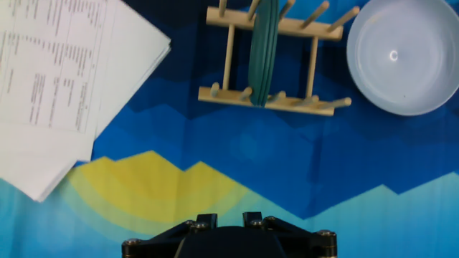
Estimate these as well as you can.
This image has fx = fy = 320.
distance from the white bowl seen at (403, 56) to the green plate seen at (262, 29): 0.281 m
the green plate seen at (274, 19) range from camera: 0.362 m
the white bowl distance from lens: 0.519 m
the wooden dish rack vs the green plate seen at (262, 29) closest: The green plate
